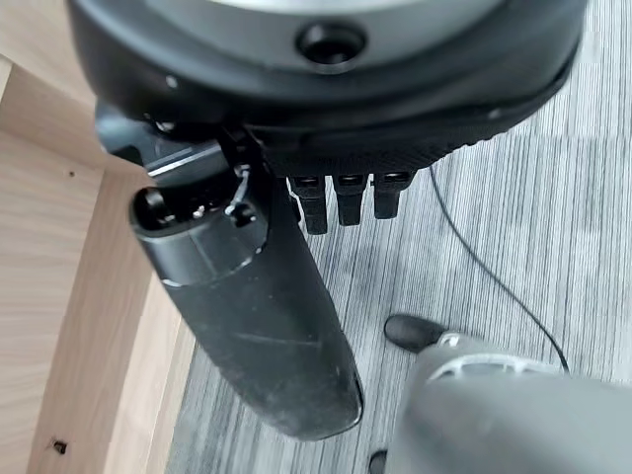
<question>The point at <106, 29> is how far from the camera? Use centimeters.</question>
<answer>I'd say 4.2 centimeters.</answer>
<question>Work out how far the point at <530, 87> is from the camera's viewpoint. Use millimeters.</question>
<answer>Around 52 millimeters.</answer>
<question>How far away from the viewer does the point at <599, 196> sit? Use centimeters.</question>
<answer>53.3 centimeters, roughly.</answer>
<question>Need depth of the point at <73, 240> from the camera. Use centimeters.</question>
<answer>Approximately 67.7 centimeters.</answer>
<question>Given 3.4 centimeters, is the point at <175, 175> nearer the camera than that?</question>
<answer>no</answer>
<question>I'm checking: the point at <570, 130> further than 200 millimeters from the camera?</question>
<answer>yes</answer>
